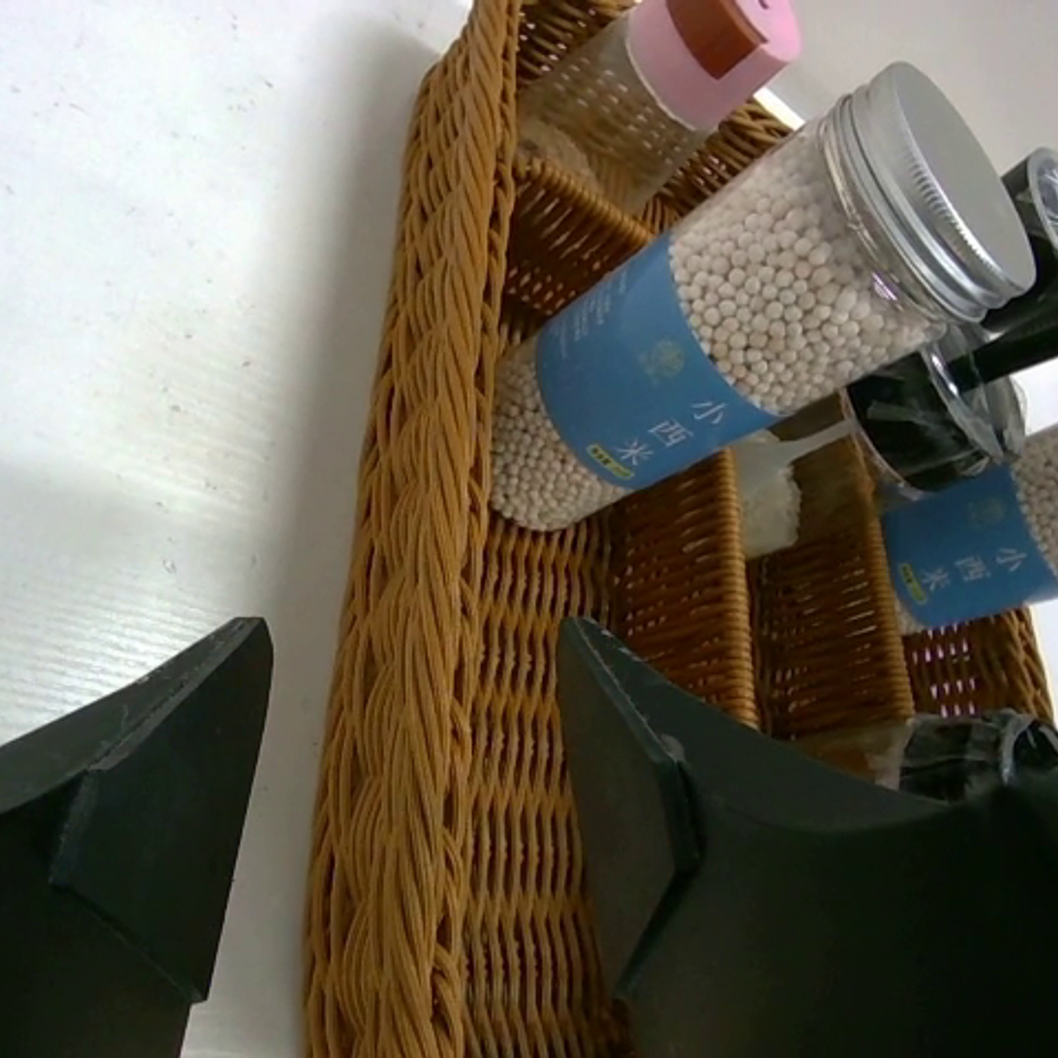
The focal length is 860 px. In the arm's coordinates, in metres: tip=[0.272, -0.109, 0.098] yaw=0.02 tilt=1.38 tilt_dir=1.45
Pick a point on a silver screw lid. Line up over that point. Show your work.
Silver screw lid: pixel (931, 186)
Spot straight below the gripper: (221, 732)
Offset right in the image ≈ 0.071 m
Offset up in the image ≈ 0.085 m
Image right, in the arm's axes = (cos(yaw), sin(yaw)) = (cos(0.02), sin(0.02)) = (1.000, 0.020)
Image up, in the arm's axes = (-sin(yaw), cos(yaw)) = (-0.020, 1.000)
Move = offset right × image right + offset up × image up = 0.071 × (1.000, 0.020) + 0.085 × (-0.020, 1.000) = (0.069, 0.086) m
New position = tip + move = (0.272, -0.109) + (0.069, 0.086) = (0.341, -0.023) m
Distance to move = √(0.069² + 0.086²) = 0.110 m
Lined up already (within 0.02 m)? 0.110 ≥ 0.02, so no
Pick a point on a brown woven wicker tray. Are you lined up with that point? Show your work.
Brown woven wicker tray: pixel (450, 946)
Spot straight below the gripper: (221, 732)
Offset right in the image ≈ 0.028 m
Offset up in the image ≈ -0.049 m
Image right, in the arm's axes = (cos(yaw), sin(yaw)) = (cos(0.02), sin(0.02)) = (1.000, 0.020)
Image up, in the arm's axes = (-sin(yaw), cos(yaw)) = (-0.020, 1.000)
Move = offset right × image right + offset up × image up = 0.028 × (1.000, 0.020) + (-0.049) × (-0.020, 1.000) = (0.029, -0.048) m
New position = tip + move = (0.272, -0.109) + (0.029, -0.048) = (0.301, -0.157) m
Distance to move = √(0.029² + (-0.048)²) = 0.056 m
Lined up (within 0.02 m)? 0.056 ≥ 0.02, so no
